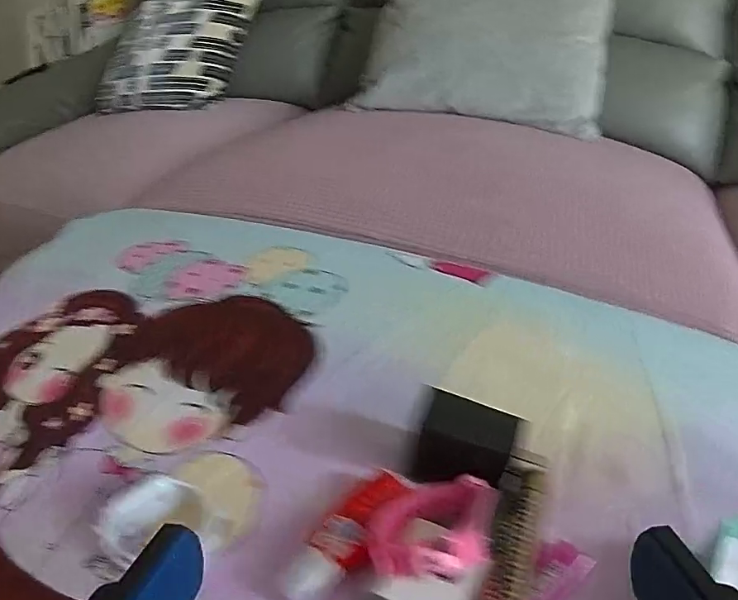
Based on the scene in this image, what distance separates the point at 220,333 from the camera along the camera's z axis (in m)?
0.341

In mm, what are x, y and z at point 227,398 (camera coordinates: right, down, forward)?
(-85, 57, 291)

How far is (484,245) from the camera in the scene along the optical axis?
45.8 cm

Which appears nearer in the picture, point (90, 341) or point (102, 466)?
point (102, 466)

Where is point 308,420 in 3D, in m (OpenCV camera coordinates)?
(-0.034, 0.066, 0.276)

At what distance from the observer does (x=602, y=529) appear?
21.1 cm

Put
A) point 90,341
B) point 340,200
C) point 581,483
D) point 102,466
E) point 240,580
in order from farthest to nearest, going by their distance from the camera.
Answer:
point 340,200
point 90,341
point 102,466
point 581,483
point 240,580

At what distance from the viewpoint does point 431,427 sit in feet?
0.731

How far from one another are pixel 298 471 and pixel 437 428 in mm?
79

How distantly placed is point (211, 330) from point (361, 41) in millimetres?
863

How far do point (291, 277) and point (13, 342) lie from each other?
9.61 inches

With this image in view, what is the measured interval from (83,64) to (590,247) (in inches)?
58.09

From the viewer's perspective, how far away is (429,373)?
30.3cm

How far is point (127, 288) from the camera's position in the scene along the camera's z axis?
39.5 centimetres

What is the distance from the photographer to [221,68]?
1.000 m

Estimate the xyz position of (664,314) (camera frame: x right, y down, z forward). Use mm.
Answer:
(250, 4, 381)

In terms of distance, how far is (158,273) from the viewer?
0.413 meters

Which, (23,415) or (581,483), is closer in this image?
(581,483)

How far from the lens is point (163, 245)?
457 millimetres

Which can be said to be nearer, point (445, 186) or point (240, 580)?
point (240, 580)

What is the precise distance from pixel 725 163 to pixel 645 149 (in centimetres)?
16.6

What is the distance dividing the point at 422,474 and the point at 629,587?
11.6 cm

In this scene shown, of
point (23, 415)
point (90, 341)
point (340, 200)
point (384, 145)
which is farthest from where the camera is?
point (384, 145)
